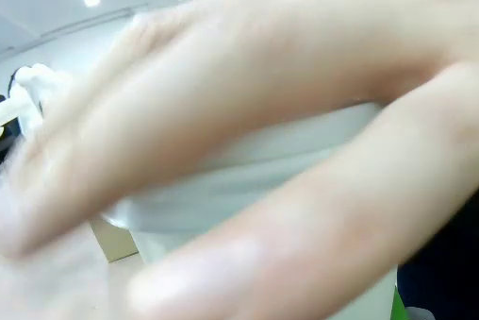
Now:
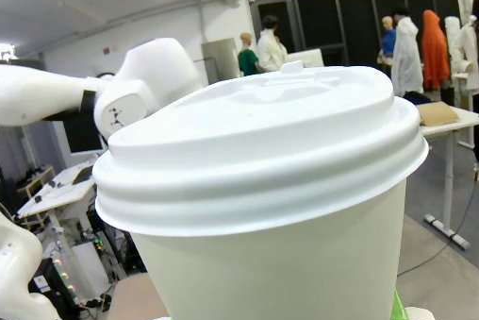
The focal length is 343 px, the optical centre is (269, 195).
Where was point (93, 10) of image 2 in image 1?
[26, 22]
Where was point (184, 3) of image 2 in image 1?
[115, 14]
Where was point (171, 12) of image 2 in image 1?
[102, 24]
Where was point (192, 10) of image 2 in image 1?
[124, 22]
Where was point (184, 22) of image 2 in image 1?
[116, 34]
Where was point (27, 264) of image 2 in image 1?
out of view
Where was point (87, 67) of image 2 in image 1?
hidden
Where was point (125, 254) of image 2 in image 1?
hidden
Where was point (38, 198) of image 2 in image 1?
out of view
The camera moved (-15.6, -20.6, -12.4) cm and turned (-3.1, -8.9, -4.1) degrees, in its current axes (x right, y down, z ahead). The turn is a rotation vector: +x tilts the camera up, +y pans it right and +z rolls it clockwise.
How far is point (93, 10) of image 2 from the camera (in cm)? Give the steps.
Same point in image 1: (26, 22)
Lens distortion: too large to triangulate
Estimated depth: about 403.1 cm
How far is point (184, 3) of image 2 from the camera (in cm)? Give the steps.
Same point in image 1: (115, 14)
Lens distortion: too large to triangulate
Estimated depth: about 542.4 cm
